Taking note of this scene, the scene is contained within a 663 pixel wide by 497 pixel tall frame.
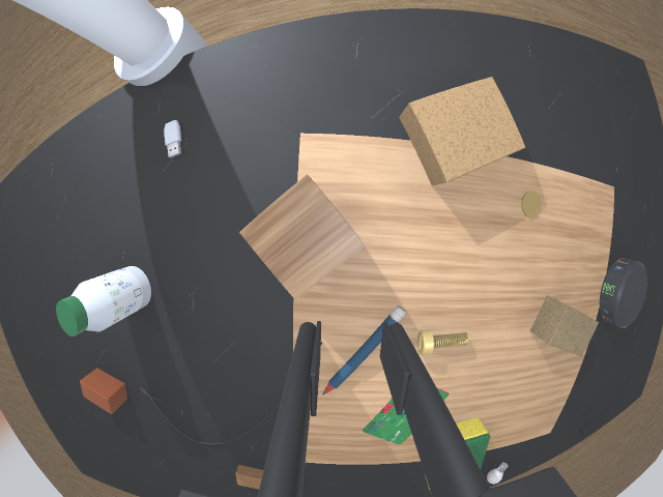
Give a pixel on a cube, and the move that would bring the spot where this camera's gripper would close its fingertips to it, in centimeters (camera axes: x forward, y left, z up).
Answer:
[301, 237], offset (5.2, 2.7, 4.7)

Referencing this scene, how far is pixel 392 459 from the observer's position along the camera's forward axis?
265 mm

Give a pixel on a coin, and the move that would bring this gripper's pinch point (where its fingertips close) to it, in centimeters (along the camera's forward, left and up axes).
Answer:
[530,204], offset (9.8, -17.9, 8.2)

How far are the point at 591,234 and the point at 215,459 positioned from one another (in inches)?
20.98

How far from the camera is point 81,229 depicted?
234 mm

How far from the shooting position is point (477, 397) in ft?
0.82

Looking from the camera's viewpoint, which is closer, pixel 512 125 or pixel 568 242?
pixel 512 125

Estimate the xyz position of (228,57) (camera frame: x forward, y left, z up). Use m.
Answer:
(0.207, 0.095, 0.177)

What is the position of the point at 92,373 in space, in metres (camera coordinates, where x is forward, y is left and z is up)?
(0.246, 0.309, -0.162)

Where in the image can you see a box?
(461,129)

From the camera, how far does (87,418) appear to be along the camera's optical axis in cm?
28.1

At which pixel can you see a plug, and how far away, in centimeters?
[172,138], 21.2 centimeters

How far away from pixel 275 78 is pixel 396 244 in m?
0.18

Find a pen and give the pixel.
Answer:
[364,351]

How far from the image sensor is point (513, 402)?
0.25 metres

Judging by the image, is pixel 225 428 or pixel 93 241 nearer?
pixel 93 241

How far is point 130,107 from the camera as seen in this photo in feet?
0.70

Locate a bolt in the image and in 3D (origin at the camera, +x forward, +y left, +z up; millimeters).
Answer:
(439,341), at (223, -94, -80)

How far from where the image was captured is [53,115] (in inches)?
31.08

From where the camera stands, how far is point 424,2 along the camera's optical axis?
2.363 ft

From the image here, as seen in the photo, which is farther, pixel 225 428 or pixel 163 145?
pixel 225 428

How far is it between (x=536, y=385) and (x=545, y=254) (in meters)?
0.17

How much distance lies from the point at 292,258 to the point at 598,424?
59.9cm
